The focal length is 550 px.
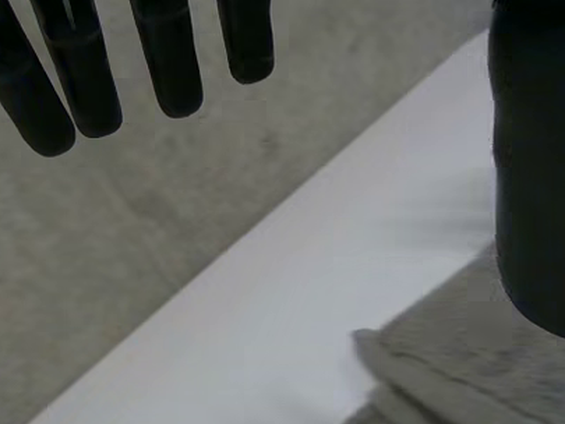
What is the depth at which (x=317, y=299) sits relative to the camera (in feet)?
1.508

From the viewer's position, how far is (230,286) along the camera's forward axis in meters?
0.588

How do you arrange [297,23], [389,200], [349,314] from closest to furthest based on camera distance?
[349,314]
[389,200]
[297,23]

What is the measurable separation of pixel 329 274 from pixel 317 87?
36.7cm

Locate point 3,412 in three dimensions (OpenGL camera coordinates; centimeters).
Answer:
(-30.1, -21.6, -56.0)

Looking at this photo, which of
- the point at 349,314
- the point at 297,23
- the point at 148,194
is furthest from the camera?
the point at 297,23

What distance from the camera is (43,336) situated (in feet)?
1.915

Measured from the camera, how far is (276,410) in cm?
36.3

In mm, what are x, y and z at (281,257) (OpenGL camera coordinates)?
(-2, -48, -577)

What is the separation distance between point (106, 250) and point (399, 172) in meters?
0.339

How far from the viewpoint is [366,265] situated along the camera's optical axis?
1.515 feet

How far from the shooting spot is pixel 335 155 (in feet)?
2.584

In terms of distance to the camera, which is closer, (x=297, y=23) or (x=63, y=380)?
(x=63, y=380)

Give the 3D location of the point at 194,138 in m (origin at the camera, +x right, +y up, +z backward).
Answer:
(-0.110, 0.091, -0.680)

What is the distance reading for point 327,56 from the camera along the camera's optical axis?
78.2 centimetres

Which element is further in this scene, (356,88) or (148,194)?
(356,88)

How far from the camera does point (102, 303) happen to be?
61.8 centimetres

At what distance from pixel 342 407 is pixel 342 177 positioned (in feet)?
1.257

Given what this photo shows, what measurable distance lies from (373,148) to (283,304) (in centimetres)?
29.9

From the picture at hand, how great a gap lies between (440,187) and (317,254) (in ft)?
0.421

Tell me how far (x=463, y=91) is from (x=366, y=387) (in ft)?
1.562

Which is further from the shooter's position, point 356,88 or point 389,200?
point 356,88

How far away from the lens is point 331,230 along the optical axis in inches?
22.13
